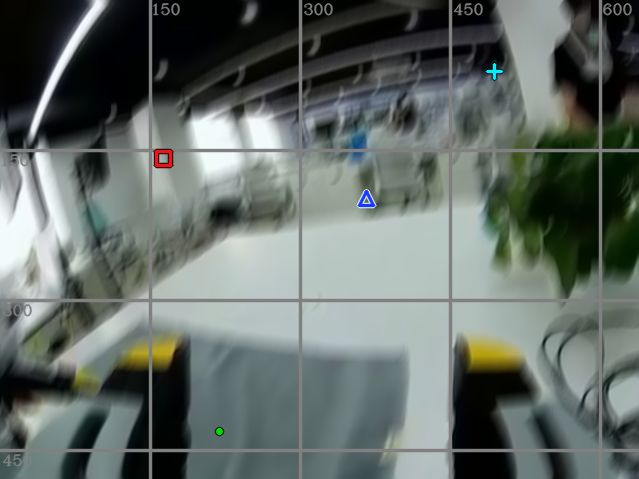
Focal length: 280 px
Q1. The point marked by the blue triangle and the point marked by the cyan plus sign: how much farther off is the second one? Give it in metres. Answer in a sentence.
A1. From the camera, the point marked by the cyan plus sign is more distant than the point marked by the blue triangle by 1.69m.

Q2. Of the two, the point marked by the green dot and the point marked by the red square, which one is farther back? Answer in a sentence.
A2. Ranking the point marked by the green dot and the point marked by the red square by depth, the farther comes out as the point marked by the red square.

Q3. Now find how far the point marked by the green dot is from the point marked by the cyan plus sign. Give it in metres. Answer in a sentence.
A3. The vector from the point marked by the cyan plus sign to the point marked by the green dot has a length of 7.21m.

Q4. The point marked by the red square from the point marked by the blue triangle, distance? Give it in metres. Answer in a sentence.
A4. The distance of the point marked by the red square from the point marked by the blue triangle is about 3.34m.

